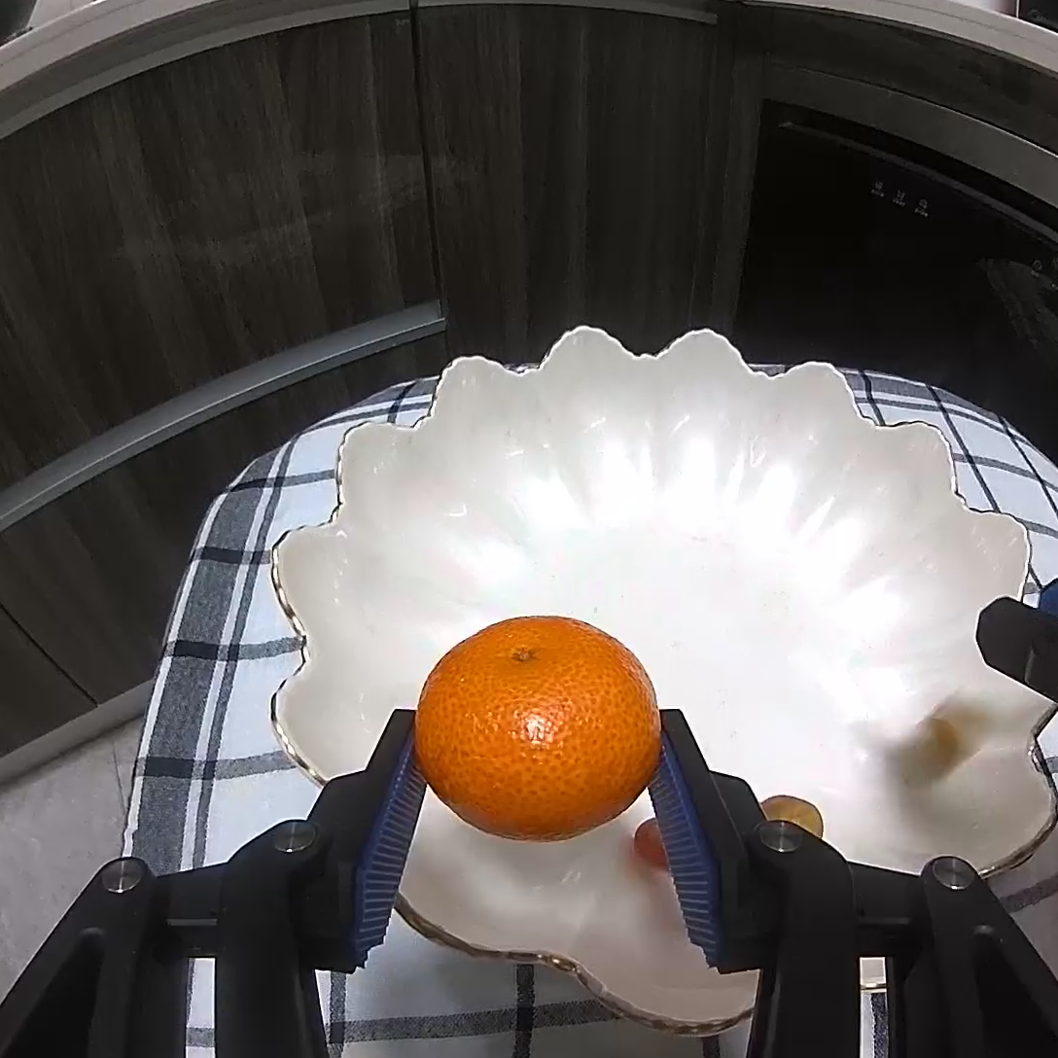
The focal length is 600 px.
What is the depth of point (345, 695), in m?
0.176
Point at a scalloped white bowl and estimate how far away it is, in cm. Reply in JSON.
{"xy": [737, 454], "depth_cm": 28.0}
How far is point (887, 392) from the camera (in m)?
0.358
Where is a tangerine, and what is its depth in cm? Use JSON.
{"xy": [537, 741], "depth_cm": 9.4}
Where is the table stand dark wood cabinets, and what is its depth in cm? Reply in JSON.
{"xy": [153, 251], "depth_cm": 37.1}
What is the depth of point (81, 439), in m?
0.438
